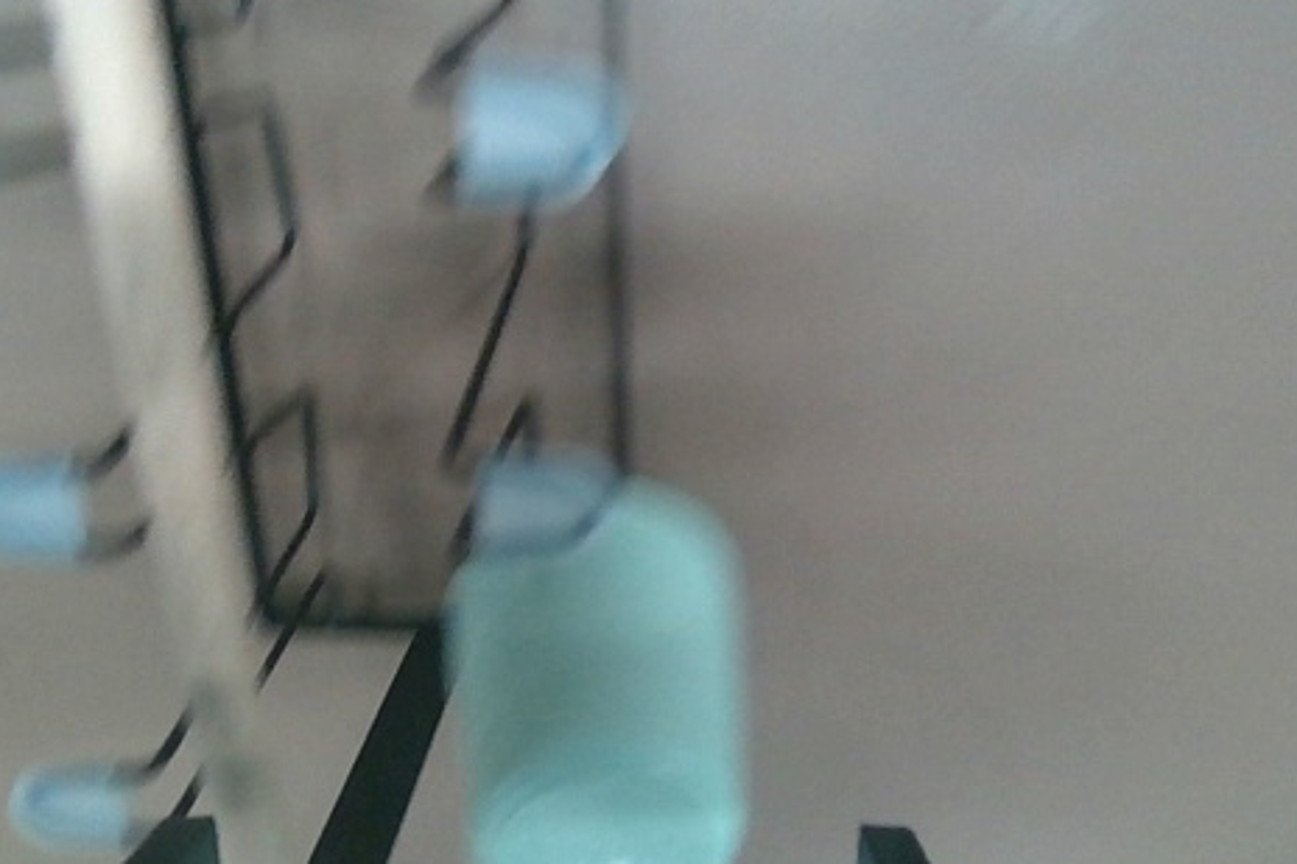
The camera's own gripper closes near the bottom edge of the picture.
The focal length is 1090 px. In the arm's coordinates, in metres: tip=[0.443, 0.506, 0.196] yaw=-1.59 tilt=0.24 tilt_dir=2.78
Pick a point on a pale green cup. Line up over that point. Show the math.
Pale green cup: pixel (591, 717)
Going straight down, the gripper lands at: (586, 651)
Error right in the picture ≈ 0.002 m
Error up in the picture ≈ -0.009 m
Picture right, in the arm's axes = (cos(yaw), sin(yaw)) = (cos(-1.59), sin(-1.59)) = (-0.019, -1.000)
Picture up, in the arm's axes = (-sin(yaw), cos(yaw)) = (1.000, -0.019)
Move = error right · picture right + error up · picture up = 0.002 · (-0.019, -1.000) + (-0.009) · (1.000, -0.019) = (-0.009, -0.002) m
New position = tip + move = (0.443, 0.506) + (-0.009, -0.002) = (0.434, 0.504) m
Distance to move = √((-0.009)² + (-0.002)²) = 0.009 m
Lined up before moving (within 0.02 m)? 0.009 < 0.02, so yes
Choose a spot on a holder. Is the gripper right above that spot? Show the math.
Holder: pixel (557, 171)
Going straight down, the gripper lands at: (586, 651)
Error right in the picture ≈ -0.002 m
Error up in the picture ≈ 0.095 m
Picture right, in the arm's axes = (cos(yaw), sin(yaw)) = (cos(-1.59), sin(-1.59)) = (-0.019, -1.000)
Picture up, in the arm's axes = (-sin(yaw), cos(yaw)) = (1.000, -0.019)
Move = error right · picture right + error up · picture up = -0.002 · (-0.019, -1.000) + 0.095 · (1.000, -0.019) = (0.095, 0.000) m
New position = tip + move = (0.443, 0.506) + (0.095, 0.000) = (0.538, 0.506) m
Distance to move = √(0.095² + 0.000²) = 0.095 m
Lined up (within 0.02 m)? 0.095 ≥ 0.02, so no
